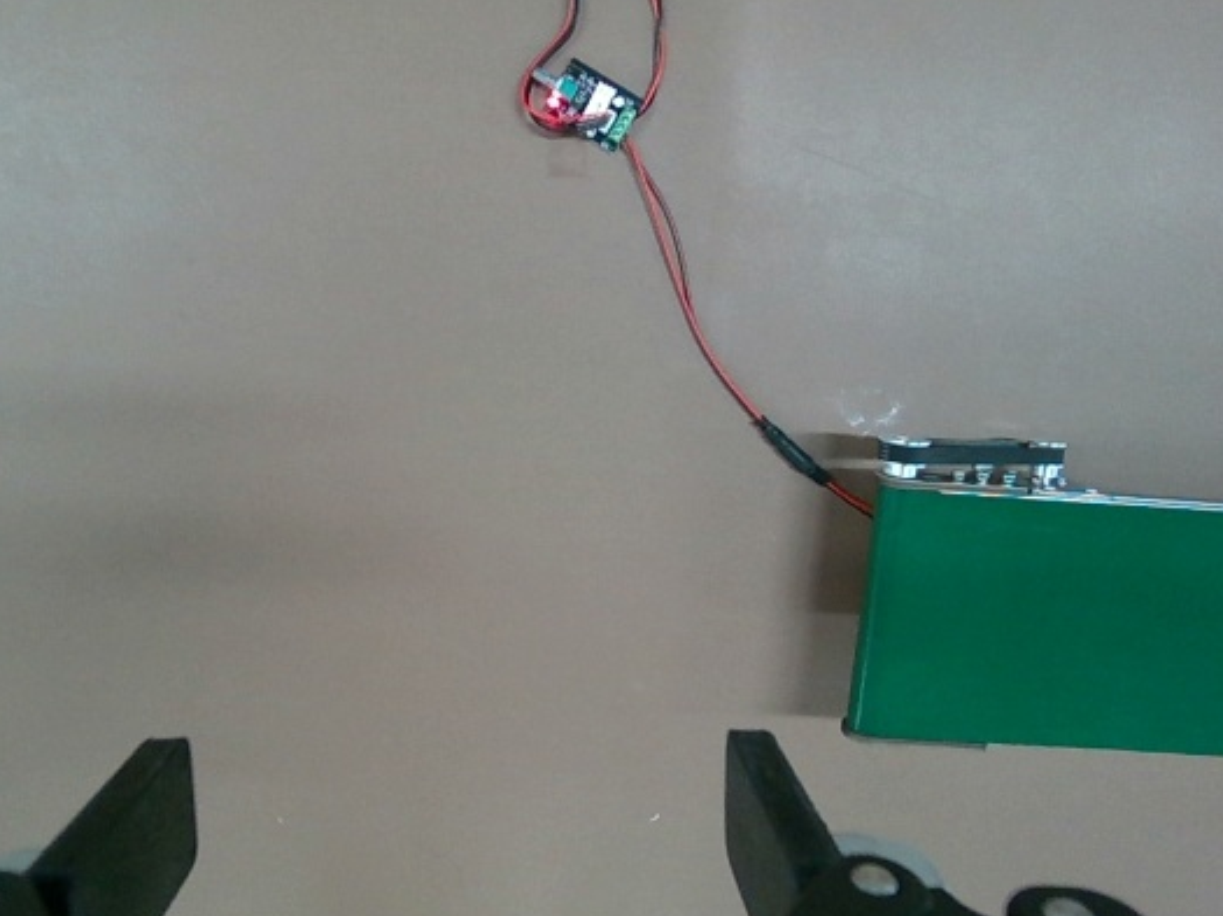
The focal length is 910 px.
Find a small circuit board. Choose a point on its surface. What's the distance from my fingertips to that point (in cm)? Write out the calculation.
Where the fingertips would meet: at (465, 754), depth ≈ 16.4 cm
Small circuit board: at (604, 110), depth ≈ 52.5 cm
Forward = object depth − fingertip depth = 52.5 − 16.4 = 36.1 cm
Right of the fingertips ≈ 5.8 cm
Down from the fingertips ≈ -23.8 cm
Distance = √(forward² + right² + down²) = √(36.1² + 5.8² + (-23.8)²) = 43.6 cm
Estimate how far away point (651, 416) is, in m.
0.563
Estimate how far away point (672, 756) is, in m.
0.598
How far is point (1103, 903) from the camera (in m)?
0.095
